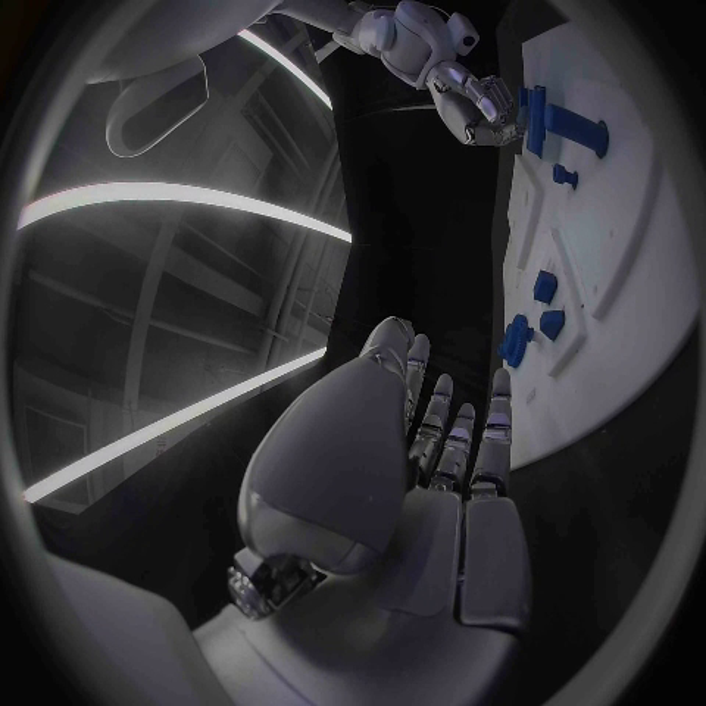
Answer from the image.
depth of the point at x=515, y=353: 20 centimetres.
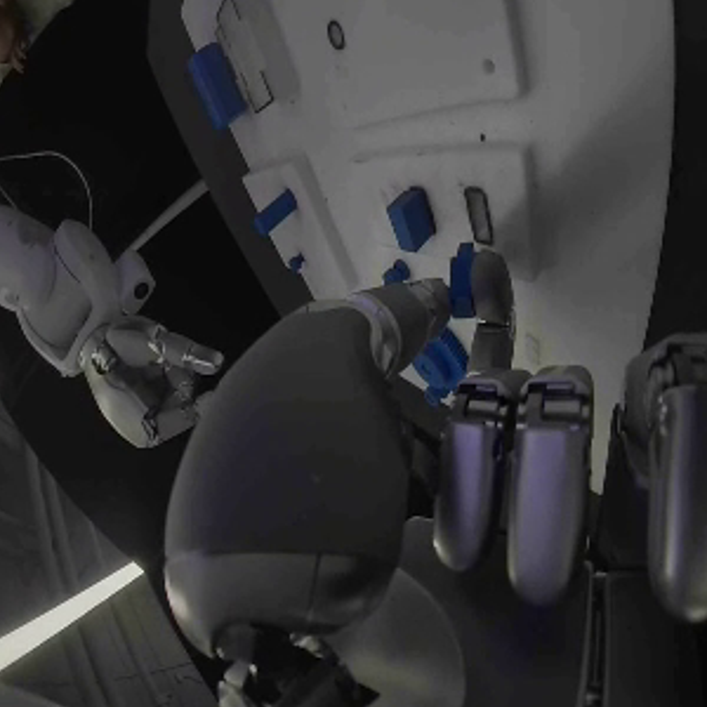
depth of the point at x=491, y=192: 11 centimetres.
